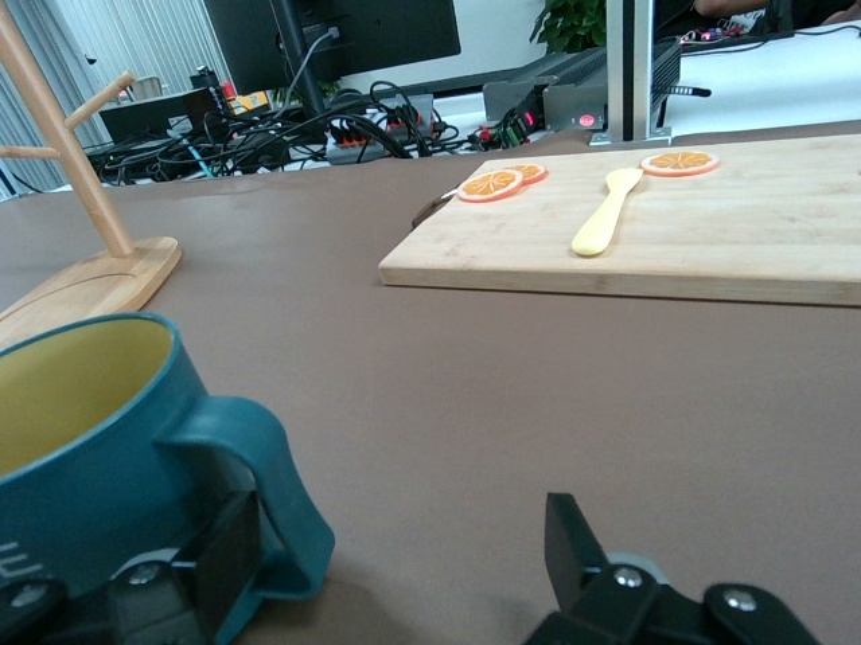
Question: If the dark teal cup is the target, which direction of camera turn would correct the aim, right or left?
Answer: left

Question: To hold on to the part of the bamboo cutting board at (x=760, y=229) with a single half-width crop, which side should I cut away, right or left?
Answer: left

